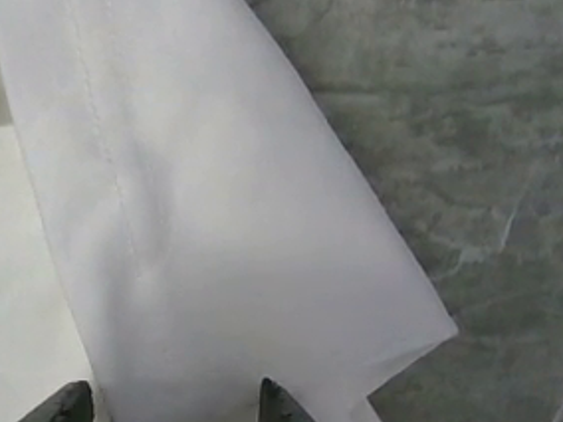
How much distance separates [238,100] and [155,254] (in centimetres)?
3.5

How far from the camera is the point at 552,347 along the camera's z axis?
0.189 metres

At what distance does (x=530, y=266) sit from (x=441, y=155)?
0.033 meters

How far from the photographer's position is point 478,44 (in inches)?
7.10

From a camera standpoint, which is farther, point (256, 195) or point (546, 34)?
point (546, 34)

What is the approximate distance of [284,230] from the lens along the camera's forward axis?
161mm

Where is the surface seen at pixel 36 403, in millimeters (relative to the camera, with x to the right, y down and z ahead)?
(-56, 44, 171)

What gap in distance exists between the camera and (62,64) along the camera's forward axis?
15.2cm

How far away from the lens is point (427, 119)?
0.597ft

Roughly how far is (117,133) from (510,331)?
103 mm

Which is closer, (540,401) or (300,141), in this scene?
(300,141)

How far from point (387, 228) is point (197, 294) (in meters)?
0.043

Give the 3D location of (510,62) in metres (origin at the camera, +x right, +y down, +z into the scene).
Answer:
(0.050, -0.032, 0.181)

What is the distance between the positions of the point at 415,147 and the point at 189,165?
0.055m

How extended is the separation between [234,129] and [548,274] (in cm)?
8.2

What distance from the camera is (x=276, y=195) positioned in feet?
0.526

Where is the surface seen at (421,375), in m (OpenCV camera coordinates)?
(0.033, 0.040, 0.189)

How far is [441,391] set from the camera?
0.622ft

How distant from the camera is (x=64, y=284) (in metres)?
0.151

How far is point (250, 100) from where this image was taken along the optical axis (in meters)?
0.159
